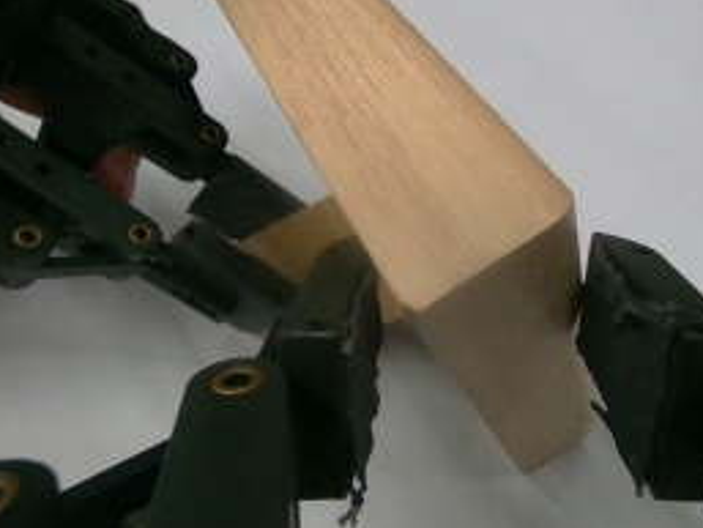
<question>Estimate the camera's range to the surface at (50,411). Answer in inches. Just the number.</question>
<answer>8.1</answer>
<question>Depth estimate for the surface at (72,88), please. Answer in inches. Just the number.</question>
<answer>6.5</answer>
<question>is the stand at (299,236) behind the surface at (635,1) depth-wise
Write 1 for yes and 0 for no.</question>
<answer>0</answer>
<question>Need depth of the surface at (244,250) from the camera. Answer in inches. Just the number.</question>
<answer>7.0</answer>
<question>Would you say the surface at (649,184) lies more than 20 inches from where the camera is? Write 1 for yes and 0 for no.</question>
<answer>0</answer>
